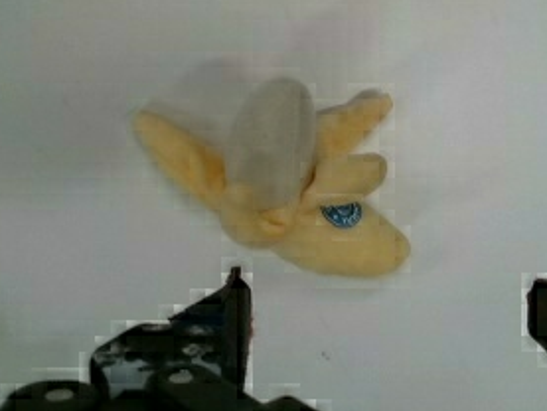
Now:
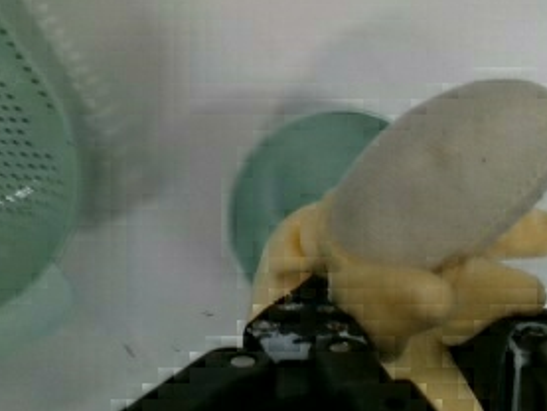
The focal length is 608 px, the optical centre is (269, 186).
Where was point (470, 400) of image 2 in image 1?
moved
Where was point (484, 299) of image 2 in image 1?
moved
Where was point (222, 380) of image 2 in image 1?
on the gripper
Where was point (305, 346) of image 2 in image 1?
on the gripper
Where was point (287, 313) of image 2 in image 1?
on the gripper
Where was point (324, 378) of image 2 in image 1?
on the gripper
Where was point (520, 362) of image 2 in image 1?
on the gripper
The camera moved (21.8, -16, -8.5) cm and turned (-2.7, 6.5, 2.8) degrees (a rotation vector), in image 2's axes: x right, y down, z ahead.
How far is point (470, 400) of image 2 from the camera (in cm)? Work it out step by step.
Same point in image 1: it moved, so can't triangulate
Depth ≈ 13.2 cm
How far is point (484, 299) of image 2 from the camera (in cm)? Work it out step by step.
Same point in image 1: it moved, so can't triangulate
Depth ≈ 13.6 cm
